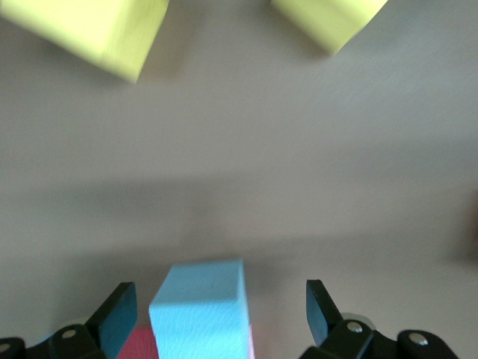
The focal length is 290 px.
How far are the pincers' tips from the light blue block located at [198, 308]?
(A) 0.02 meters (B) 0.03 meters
(B)
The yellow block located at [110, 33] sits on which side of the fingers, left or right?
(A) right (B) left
(B)
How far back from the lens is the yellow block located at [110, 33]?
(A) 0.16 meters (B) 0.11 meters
(A)
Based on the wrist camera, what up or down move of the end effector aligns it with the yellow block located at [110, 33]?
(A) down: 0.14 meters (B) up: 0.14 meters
(B)
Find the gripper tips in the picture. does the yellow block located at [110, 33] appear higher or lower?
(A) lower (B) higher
(B)
